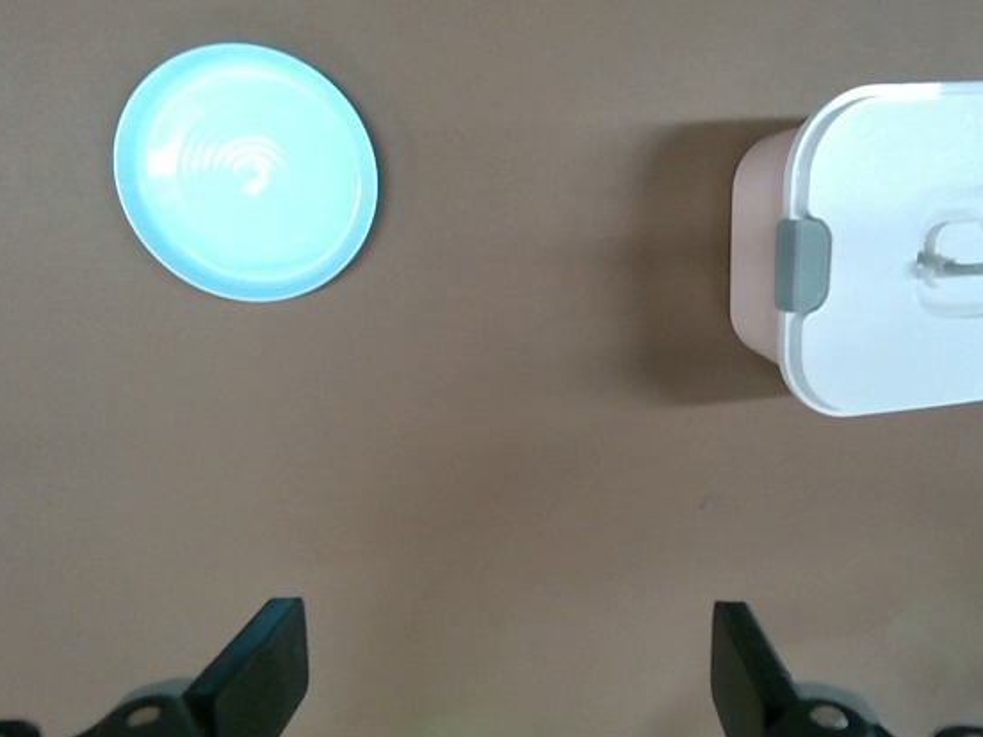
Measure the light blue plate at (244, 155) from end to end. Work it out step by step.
Actual size ≈ 18.5 cm
Endpoints: (114, 173), (376, 173)
Apparent size = 376 - 114 = 262 px
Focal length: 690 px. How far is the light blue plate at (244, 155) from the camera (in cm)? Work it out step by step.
Distance = focal length * actual size / apparent size = 690 * 18.5 / 262 = 48.7 cm
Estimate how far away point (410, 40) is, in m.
0.532
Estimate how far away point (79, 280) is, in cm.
52.2
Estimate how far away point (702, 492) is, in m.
0.694
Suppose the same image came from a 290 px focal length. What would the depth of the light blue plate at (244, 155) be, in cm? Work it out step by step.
Distance = focal length * actual size / apparent size = 290 * 18.5 / 262 = 20.5 cm
